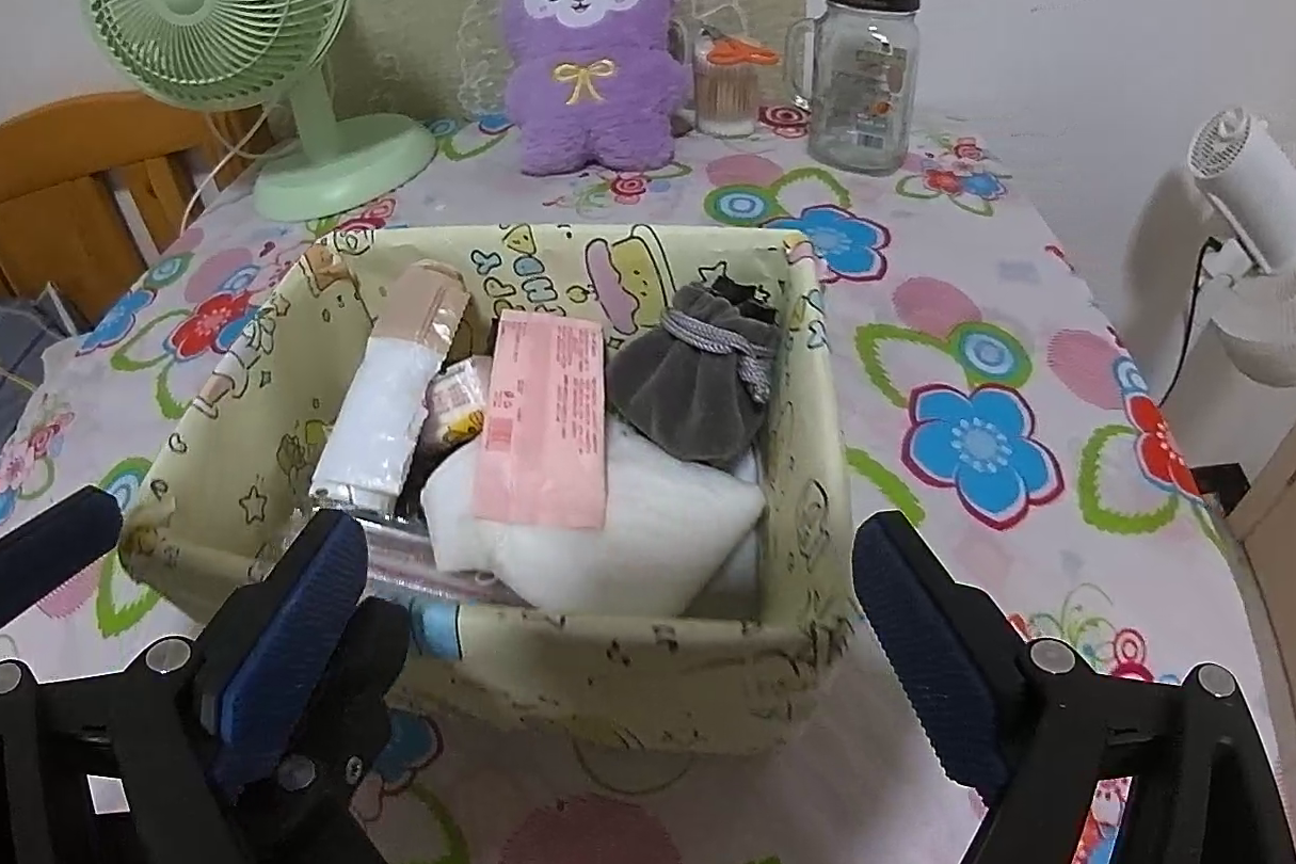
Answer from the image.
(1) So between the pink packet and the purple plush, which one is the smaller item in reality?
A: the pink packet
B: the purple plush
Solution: A
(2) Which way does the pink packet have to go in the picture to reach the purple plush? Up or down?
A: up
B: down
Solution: A
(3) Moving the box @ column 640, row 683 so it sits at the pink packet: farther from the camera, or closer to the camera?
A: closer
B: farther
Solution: B
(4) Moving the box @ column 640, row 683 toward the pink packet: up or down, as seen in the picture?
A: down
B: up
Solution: B
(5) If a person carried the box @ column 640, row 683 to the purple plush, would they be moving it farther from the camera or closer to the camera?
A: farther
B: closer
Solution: A
